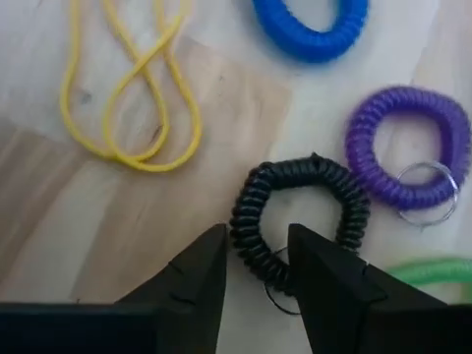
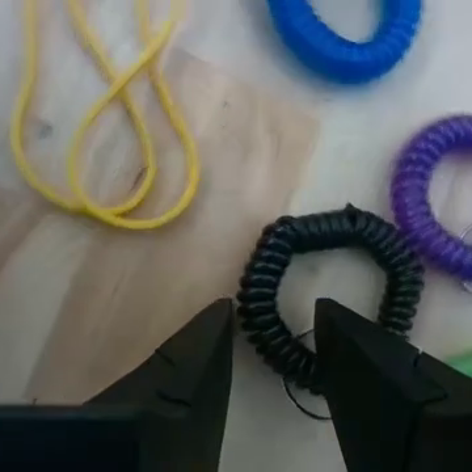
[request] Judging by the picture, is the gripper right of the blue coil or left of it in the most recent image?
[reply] Left.
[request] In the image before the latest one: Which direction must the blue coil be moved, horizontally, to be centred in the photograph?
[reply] Left.
